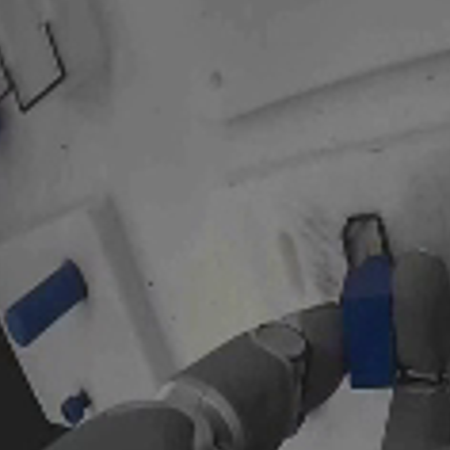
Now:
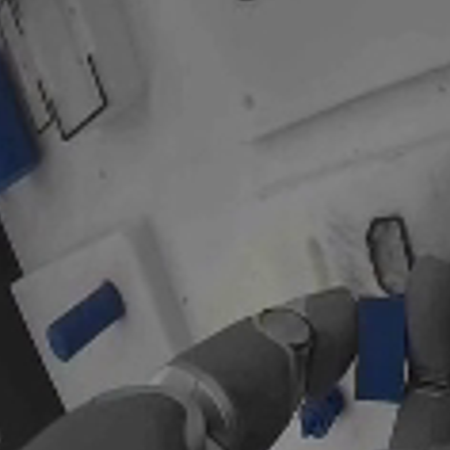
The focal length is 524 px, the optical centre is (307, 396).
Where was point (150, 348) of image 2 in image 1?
[115, 333]
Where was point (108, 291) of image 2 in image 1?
[70, 271]
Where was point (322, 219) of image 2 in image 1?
[295, 211]
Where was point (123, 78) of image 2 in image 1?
[85, 46]
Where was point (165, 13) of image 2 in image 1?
out of view
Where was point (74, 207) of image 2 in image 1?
[35, 180]
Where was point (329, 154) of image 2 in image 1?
[304, 140]
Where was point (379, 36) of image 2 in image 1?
[363, 16]
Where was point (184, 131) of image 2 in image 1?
[149, 106]
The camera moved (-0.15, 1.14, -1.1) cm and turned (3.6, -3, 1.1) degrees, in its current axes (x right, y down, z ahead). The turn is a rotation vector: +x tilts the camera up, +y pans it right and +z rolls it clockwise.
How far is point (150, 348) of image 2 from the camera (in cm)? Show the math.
In image 1: (115, 333)
Lens distortion: too large to triangulate
Depth ≈ 25.5 cm
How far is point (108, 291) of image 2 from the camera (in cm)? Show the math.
In image 1: (70, 271)
Lens distortion: too large to triangulate
Depth ≈ 24.2 cm
